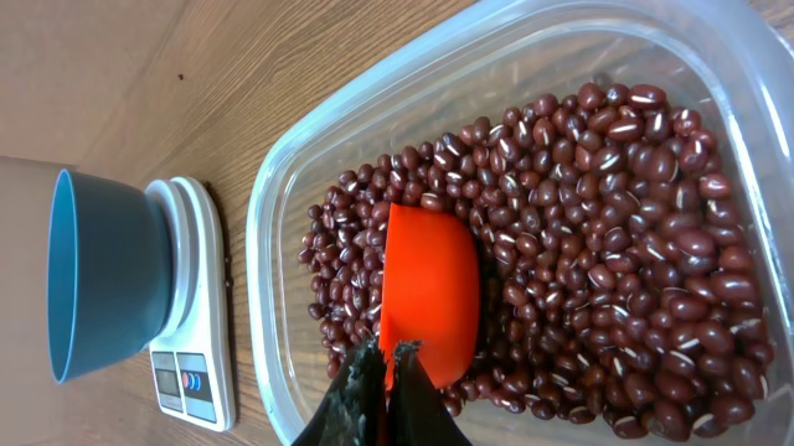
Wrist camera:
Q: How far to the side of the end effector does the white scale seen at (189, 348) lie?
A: Left 6.8 inches
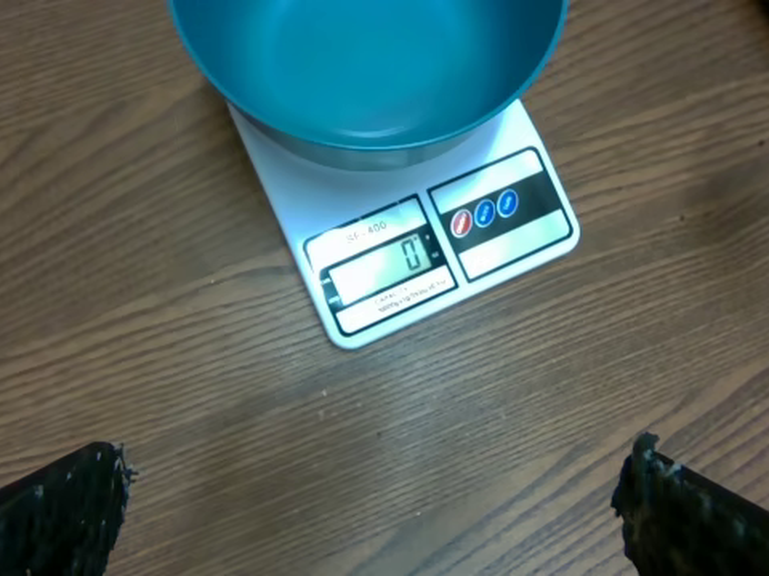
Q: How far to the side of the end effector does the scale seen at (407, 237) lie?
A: Right 0.6 inches
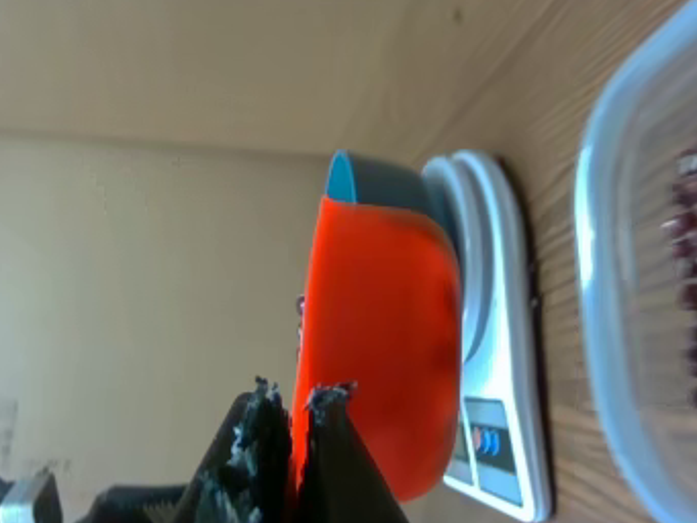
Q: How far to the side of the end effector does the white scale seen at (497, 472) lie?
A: Right 4.2 inches
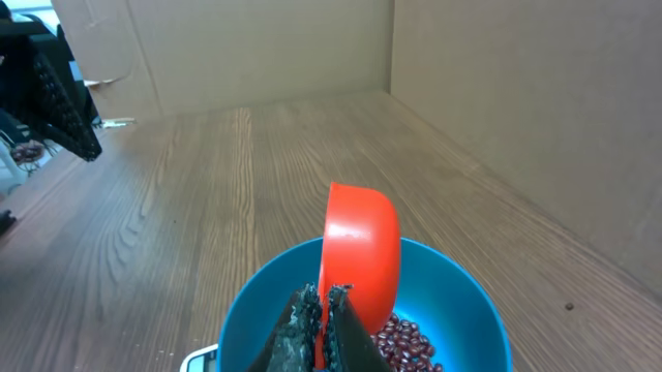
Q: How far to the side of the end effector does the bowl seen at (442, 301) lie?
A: Right 3.3 inches
